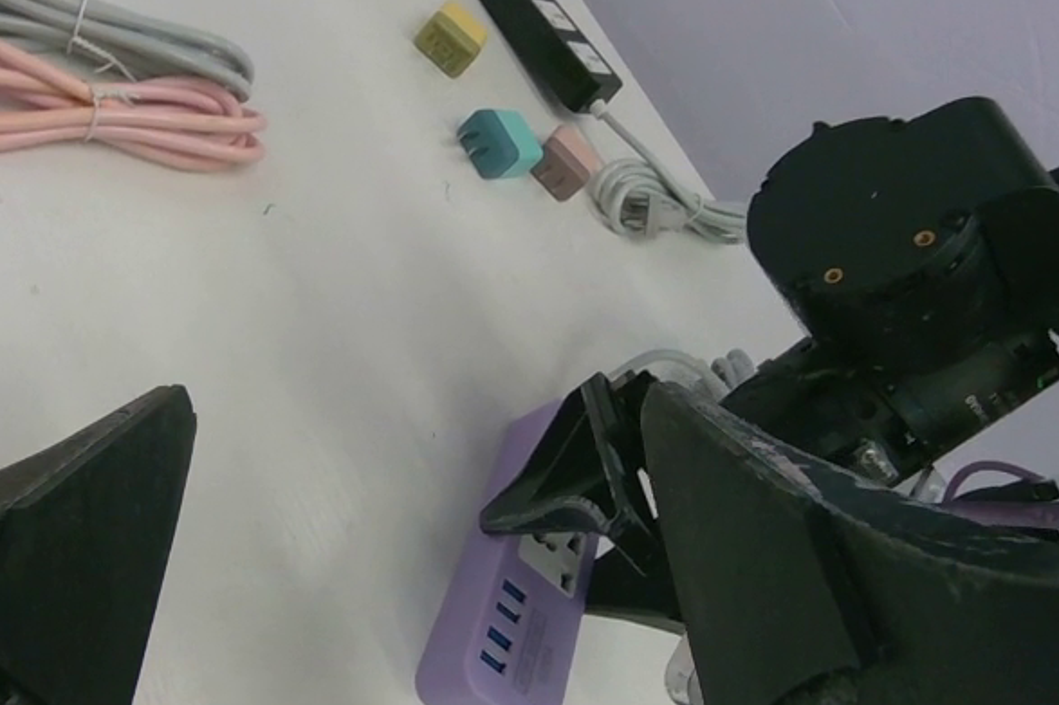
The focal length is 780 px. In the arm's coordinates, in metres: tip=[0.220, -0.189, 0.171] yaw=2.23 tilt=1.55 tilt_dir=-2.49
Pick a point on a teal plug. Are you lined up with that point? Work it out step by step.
Teal plug: pixel (502, 146)
Where the gripper would land if it went straight down: (134, 614)
Gap right in the picture ≈ 0.159 m
Gap up in the picture ≈ 0.310 m
Picture right, in the arm's axes = (cos(yaw), sin(yaw)) = (cos(2.23), sin(2.23)) = (-0.612, 0.790)
Picture up, in the arm's axes = (-sin(yaw), cos(yaw)) = (-0.790, -0.612)
Move = gap right × picture right + gap up × picture up = 0.159 × (-0.612, 0.790) + 0.310 × (-0.790, -0.612) = (-0.342, -0.064) m
New position = tip + move = (0.220, -0.189) + (-0.342, -0.064) = (-0.122, -0.253) m
Length of the move = √((-0.342)² + (-0.064)²) = 0.348 m
Lined up (within 0.02 m)? 0.348 ≥ 0.02, so no
